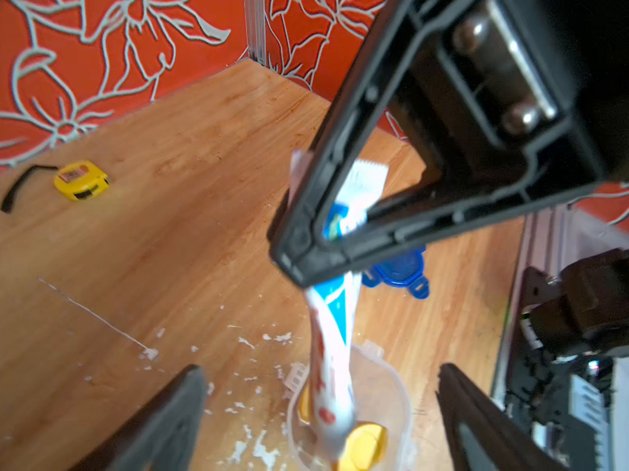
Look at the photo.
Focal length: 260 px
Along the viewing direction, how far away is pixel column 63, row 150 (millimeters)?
433 millimeters or so.

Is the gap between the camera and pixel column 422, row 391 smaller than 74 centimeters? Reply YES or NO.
YES

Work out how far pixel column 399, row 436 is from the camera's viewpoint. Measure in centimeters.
17.2 centimeters or so.

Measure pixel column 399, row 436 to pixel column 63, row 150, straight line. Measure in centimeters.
Best guess: 58.5 centimeters.

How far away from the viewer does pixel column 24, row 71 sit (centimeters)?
I'd estimate 38.9 centimeters.

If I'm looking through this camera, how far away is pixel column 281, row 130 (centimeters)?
Its depth is about 53.2 centimeters.

